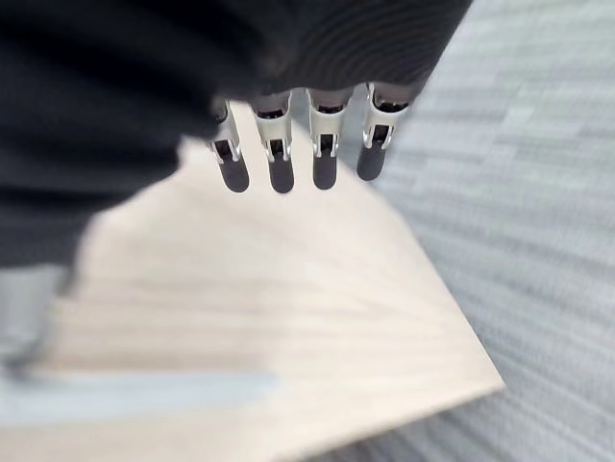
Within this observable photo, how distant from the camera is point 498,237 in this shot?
0.670 metres

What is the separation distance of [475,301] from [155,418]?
26.99 inches

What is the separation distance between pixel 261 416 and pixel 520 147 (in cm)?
84.1

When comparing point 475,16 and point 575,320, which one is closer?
point 575,320

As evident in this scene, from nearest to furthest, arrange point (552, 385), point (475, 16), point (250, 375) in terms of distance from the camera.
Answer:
point (250, 375), point (552, 385), point (475, 16)

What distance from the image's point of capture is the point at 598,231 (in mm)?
557

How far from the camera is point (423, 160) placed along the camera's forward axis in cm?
86.0

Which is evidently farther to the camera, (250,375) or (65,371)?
(250,375)

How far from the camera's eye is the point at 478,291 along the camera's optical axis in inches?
25.78

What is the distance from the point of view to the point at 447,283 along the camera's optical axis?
2.304 feet

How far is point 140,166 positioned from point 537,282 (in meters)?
0.752

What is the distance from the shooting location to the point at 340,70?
0.199ft

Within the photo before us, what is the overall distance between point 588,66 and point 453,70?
336mm

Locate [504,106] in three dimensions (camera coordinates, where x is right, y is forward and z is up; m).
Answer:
(0.546, 0.768, 0.362)

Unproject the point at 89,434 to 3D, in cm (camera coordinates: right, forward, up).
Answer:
(-10.1, 13.8, -9.2)

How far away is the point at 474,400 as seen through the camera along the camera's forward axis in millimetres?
584

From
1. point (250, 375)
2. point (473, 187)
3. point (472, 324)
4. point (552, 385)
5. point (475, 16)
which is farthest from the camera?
point (475, 16)

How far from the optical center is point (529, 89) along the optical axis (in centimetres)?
74.1

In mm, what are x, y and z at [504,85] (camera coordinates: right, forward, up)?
(560, 787, 430)

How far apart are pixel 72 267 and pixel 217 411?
4.58 inches

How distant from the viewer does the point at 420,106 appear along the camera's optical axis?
3.078 ft

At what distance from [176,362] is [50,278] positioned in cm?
7.1
